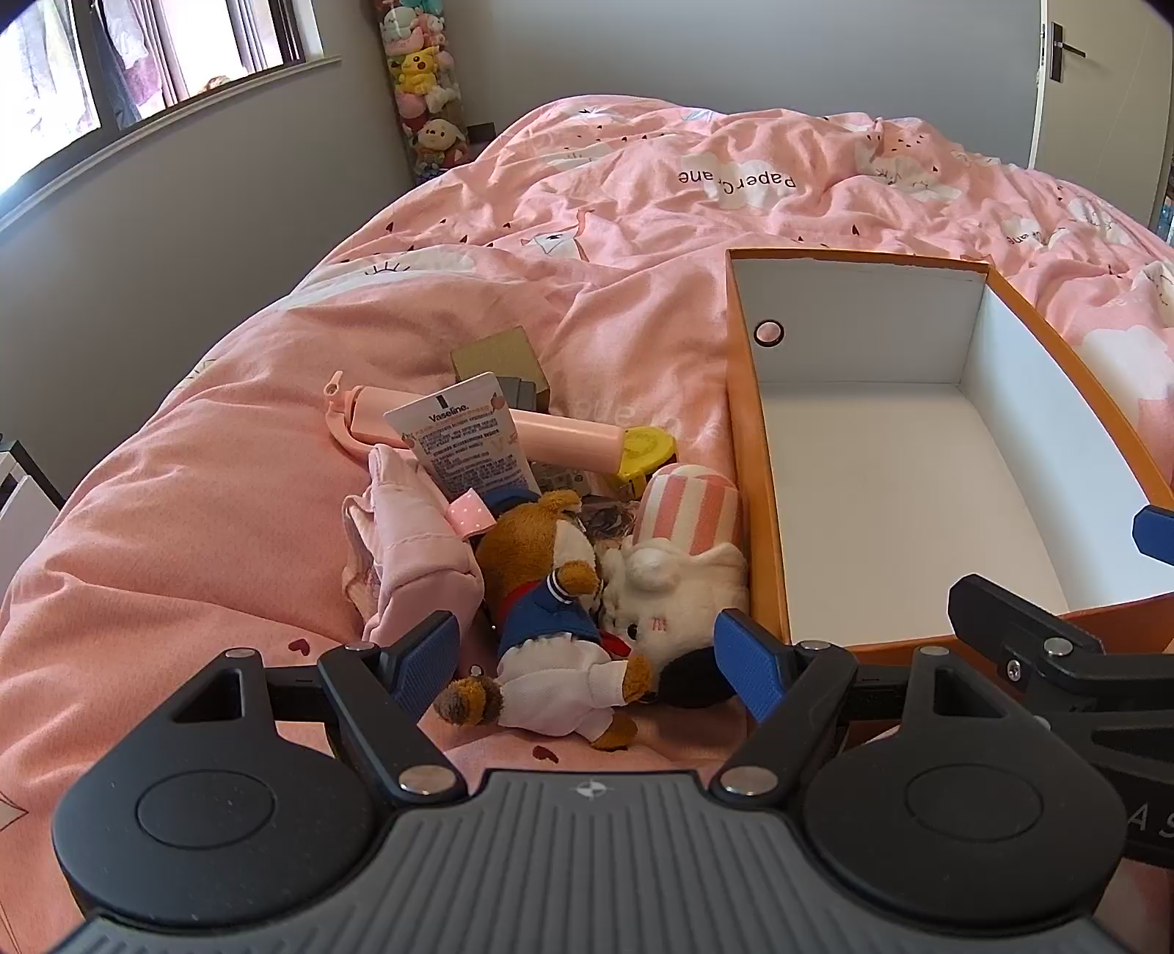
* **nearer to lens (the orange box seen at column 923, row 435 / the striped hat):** the striped hat
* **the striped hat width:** 5.0 centimeters
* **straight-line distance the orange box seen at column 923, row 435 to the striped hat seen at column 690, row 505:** 23.0 centimeters
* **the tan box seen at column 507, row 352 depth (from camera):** 39.1 centimeters
